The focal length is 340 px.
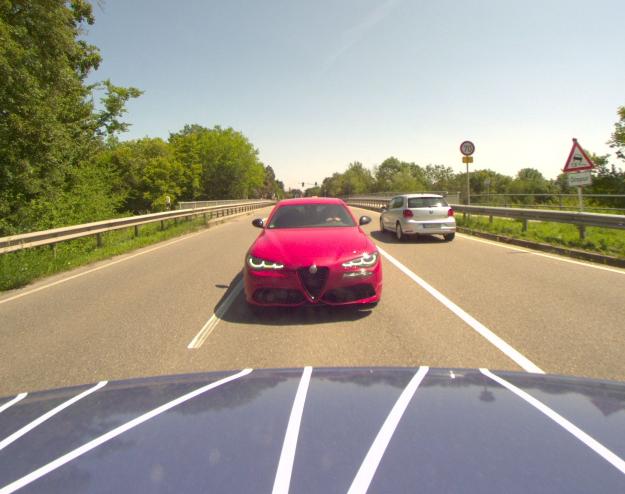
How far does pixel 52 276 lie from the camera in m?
7.10

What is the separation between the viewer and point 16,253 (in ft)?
21.1

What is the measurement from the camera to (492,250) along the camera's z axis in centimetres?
936

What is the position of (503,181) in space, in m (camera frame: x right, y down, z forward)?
(42.74, -14.83, 75.88)

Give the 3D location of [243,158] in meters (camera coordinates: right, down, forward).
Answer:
(-14.34, -18.30, 68.76)

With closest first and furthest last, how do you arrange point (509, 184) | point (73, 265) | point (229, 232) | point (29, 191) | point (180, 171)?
point (73, 265), point (29, 191), point (229, 232), point (180, 171), point (509, 184)

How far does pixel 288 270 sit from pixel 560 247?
7646mm

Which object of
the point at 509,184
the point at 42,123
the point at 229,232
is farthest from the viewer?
the point at 509,184

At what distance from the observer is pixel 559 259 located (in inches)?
317

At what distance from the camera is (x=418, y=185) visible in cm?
6352

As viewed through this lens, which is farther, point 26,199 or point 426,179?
point 426,179

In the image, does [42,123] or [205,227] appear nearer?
[42,123]

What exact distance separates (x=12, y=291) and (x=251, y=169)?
55473 mm

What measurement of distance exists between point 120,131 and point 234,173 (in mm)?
39281

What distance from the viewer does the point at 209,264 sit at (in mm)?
8417

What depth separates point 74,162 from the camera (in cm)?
1298

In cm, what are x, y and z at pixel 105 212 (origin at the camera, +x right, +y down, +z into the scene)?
(-788, -134, 1284)

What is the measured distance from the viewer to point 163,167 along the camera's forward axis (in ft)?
162

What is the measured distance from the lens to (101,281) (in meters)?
7.07

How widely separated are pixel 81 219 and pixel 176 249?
3.69 metres

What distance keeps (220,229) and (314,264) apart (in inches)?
554

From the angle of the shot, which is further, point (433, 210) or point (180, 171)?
point (180, 171)

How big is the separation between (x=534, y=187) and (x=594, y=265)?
8012cm
